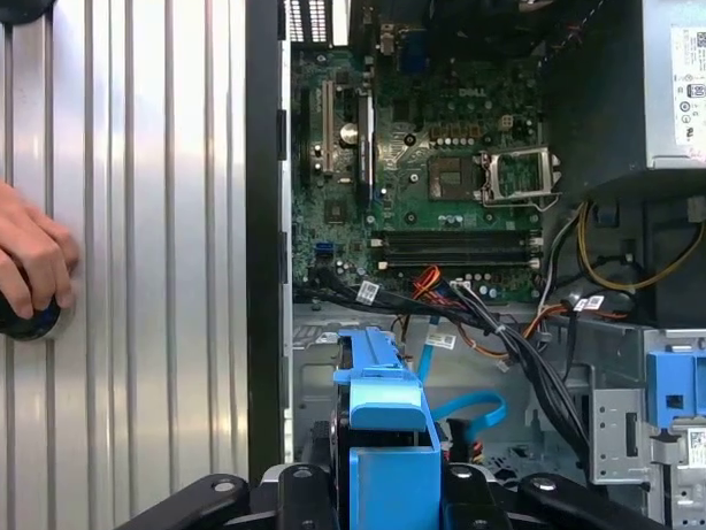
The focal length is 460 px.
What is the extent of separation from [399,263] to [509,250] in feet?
0.35

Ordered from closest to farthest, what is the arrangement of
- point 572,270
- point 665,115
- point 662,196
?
point 665,115
point 662,196
point 572,270

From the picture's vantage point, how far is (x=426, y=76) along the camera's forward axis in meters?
0.44

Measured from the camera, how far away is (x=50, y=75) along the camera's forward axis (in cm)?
44.7

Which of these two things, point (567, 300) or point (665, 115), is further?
point (567, 300)

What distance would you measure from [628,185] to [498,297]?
0.14m

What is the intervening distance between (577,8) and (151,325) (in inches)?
18.33

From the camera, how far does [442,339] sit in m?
0.39

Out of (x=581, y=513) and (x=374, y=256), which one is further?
(x=374, y=256)

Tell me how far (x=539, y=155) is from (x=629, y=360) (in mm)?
203

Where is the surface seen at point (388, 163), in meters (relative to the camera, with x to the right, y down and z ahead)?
(0.033, -0.097, 0.437)

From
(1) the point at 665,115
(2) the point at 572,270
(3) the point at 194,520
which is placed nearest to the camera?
(3) the point at 194,520

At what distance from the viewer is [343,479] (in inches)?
4.35

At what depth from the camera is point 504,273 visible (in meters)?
0.44

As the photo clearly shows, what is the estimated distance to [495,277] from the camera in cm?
42.9

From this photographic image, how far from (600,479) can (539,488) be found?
0.757 feet

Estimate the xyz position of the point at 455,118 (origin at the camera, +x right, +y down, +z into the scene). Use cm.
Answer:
(9.9, -14.0, 43.9)

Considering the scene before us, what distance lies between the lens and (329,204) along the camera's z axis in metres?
0.43

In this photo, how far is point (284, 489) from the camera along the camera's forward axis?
102 millimetres

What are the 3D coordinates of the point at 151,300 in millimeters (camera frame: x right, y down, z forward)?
(-198, 35, 443)

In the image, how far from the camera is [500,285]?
0.43 meters

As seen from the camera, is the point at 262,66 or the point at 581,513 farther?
the point at 262,66

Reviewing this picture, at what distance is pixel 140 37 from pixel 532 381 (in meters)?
0.48
